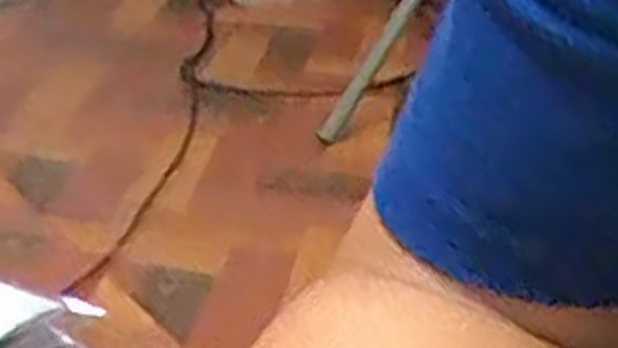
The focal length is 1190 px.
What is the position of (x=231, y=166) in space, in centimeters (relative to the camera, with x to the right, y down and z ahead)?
(-9.2, -0.9, 140.2)

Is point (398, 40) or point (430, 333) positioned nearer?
point (430, 333)

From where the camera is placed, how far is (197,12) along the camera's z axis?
1.976 metres

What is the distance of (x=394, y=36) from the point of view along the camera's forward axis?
1466 mm

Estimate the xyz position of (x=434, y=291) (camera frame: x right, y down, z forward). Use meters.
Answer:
(0.032, 0.030, 0.304)

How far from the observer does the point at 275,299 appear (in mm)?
1147

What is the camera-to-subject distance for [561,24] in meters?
0.264

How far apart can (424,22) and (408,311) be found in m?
1.202

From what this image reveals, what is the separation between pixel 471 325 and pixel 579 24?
0.260 ft

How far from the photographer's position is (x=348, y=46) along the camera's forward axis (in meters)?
1.981

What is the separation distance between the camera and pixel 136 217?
1246 millimetres

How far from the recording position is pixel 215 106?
1554 mm

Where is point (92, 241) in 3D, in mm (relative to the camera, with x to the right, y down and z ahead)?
(-219, 68, 1191)

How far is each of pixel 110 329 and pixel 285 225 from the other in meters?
0.288

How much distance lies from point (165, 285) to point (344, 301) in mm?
834

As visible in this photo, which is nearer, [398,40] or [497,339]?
[497,339]

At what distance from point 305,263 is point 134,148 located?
1.529ft

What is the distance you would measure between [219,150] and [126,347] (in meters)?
0.453

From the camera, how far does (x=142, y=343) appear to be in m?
1.017

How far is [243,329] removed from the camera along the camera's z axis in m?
1.081
